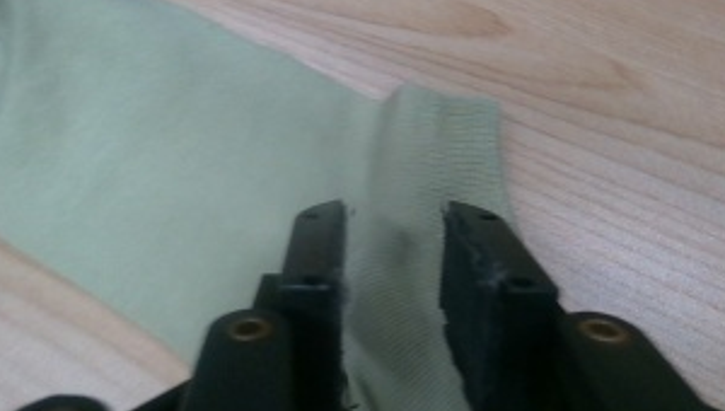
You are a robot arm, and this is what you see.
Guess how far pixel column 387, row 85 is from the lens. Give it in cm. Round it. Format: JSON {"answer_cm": 14}
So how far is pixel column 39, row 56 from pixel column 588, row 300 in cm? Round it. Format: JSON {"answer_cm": 15}
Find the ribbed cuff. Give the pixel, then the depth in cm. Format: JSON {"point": [407, 271], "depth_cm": 10}
